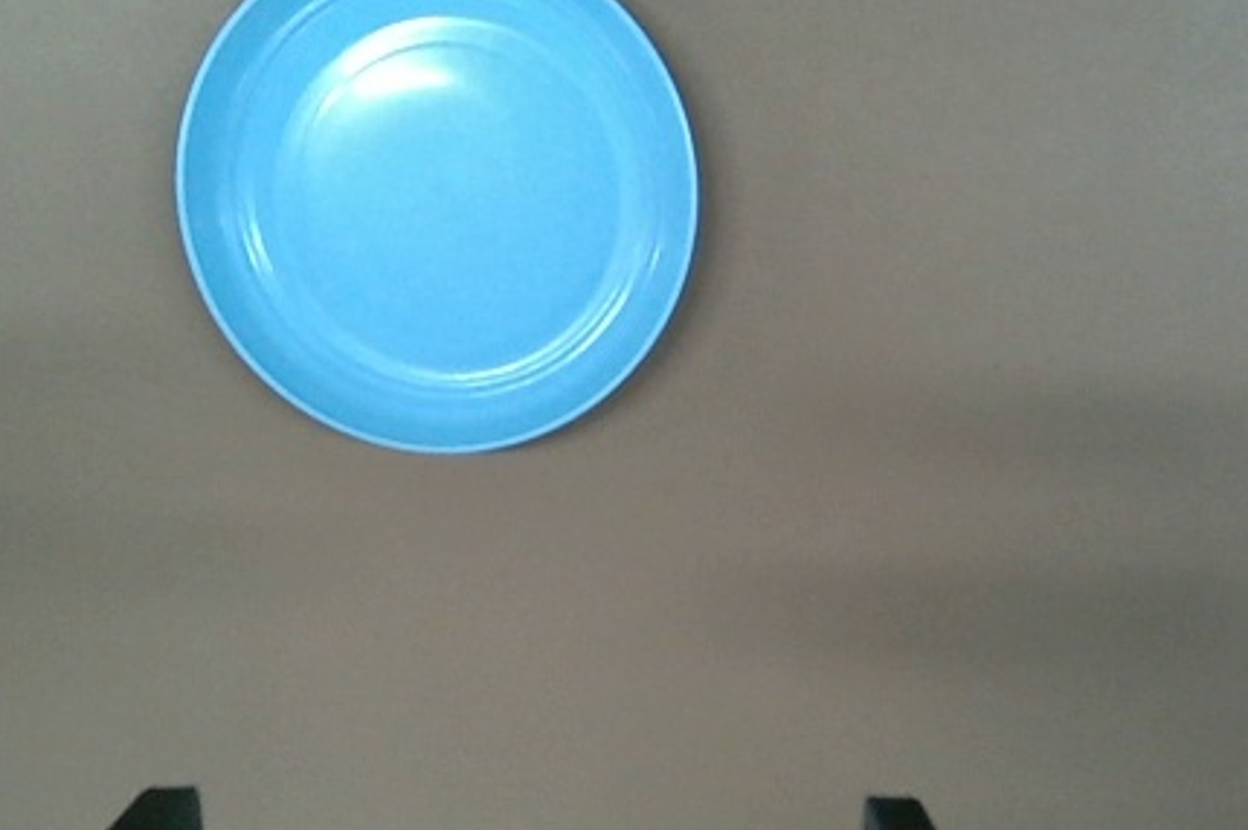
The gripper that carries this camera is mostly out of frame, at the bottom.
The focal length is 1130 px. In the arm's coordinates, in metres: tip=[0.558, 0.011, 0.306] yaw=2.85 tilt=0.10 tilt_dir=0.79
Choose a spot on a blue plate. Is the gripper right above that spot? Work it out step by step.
Blue plate: pixel (439, 187)
Where the gripper would land: (617, 406)
Gap right in the picture ≈ -0.069 m
Gap up in the picture ≈ 0.090 m
Picture right, in the arm's axes = (cos(yaw), sin(yaw)) = (cos(2.85), sin(2.85)) = (-0.958, 0.287)
Picture up, in the arm's axes = (-sin(yaw), cos(yaw)) = (-0.287, -0.958)
Move = gap right × picture right + gap up × picture up = -0.069 × (-0.958, 0.287) + 0.090 × (-0.287, -0.958) = (0.040, -0.106) m
New position = tip + move = (0.558, 0.011) + (0.040, -0.106) = (0.598, -0.095) m
Distance to move = √(0.040² + (-0.106)²) = 0.113 m
Lined up (within 0.02 m)? 0.113 ≥ 0.02, so no
